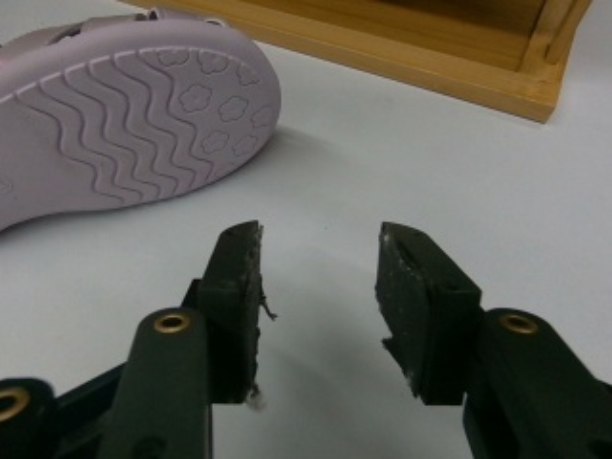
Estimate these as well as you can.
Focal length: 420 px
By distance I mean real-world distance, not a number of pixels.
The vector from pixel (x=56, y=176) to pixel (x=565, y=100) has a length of 23.2 centimetres.
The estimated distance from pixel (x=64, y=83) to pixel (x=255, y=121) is 6.6 centimetres.
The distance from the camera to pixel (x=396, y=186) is 17.7 centimetres.
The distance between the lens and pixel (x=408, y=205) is 17.2 centimetres.
